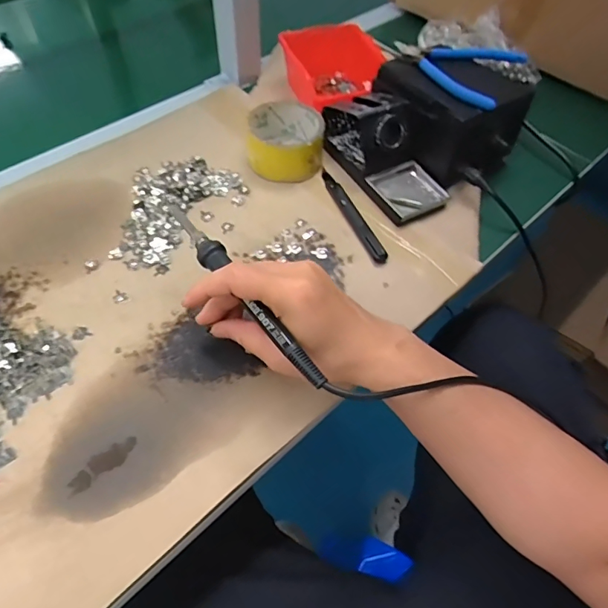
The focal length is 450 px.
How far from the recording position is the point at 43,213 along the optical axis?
465 millimetres

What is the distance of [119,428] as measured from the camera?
351mm

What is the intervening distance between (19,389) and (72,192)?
0.227 m

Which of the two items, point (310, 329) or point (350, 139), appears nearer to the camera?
point (310, 329)

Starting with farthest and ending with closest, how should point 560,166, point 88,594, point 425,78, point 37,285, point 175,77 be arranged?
point 175,77 → point 560,166 → point 425,78 → point 37,285 → point 88,594

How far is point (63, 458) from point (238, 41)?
0.509 meters

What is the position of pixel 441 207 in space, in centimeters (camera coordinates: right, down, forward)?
(15.3, -10.7, 50.0)

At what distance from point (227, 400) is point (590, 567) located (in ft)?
0.969

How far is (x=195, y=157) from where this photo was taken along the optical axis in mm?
523

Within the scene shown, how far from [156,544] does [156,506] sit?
0.024 metres

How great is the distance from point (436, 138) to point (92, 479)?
0.449 meters

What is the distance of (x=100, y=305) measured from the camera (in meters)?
0.410

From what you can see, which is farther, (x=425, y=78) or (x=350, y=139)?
(x=350, y=139)

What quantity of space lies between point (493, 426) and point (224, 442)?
0.199 metres

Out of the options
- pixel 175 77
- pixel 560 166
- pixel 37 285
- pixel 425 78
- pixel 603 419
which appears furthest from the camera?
pixel 603 419

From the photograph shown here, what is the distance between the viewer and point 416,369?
32.7 centimetres

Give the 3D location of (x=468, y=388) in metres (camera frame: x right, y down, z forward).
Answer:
(0.121, 0.062, 0.331)

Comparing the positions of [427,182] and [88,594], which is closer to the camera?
[88,594]

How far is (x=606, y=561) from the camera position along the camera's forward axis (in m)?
0.322

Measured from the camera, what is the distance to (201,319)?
365 millimetres

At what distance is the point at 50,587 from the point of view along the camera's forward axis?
291 mm

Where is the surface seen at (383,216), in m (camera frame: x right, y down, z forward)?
(0.085, -0.094, 0.487)

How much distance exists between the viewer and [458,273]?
0.452m
